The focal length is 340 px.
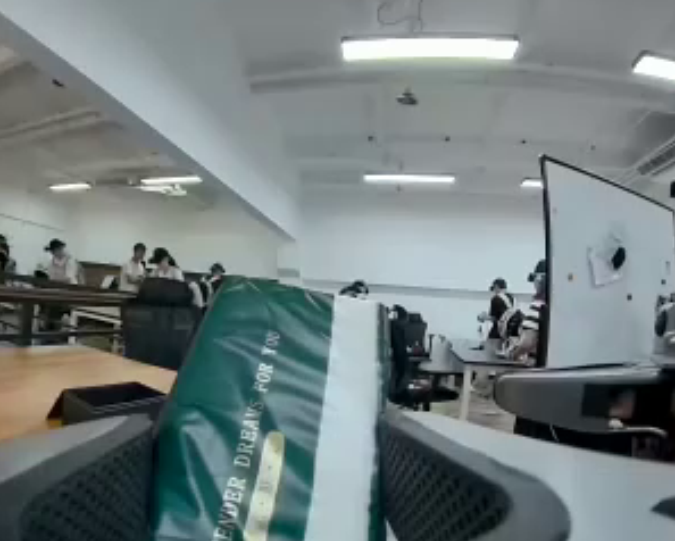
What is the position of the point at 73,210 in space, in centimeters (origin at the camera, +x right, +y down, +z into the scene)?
(-477.7, -108.4, 505.5)

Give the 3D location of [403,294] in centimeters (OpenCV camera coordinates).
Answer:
(109.7, 39.7, 577.2)

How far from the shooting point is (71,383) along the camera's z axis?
33.20 inches

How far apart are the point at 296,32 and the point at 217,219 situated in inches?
146.91

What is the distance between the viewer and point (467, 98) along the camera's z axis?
12.398ft

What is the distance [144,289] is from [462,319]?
4991mm

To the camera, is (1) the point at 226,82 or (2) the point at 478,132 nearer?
(1) the point at 226,82

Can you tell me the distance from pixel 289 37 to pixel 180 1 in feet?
3.892

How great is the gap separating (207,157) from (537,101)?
3.781 meters

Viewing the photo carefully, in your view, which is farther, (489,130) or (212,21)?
(489,130)

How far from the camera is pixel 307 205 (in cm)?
605.9

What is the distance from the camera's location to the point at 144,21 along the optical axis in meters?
1.728

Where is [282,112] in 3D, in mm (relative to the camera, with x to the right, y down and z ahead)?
(-668, -2089, 4214)

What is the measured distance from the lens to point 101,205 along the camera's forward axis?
5672 millimetres

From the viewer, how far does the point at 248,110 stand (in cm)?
356.8

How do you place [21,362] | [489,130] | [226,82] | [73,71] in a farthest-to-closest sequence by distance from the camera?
[489,130] > [226,82] > [73,71] > [21,362]

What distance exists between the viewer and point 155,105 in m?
1.990

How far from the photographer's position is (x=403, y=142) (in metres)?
4.824

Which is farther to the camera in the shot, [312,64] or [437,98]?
[437,98]

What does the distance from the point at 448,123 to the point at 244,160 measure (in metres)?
2.708

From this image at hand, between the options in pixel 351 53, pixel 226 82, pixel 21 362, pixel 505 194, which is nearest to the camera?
pixel 21 362

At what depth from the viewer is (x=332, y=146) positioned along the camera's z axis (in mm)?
5071

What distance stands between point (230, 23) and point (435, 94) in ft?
7.833
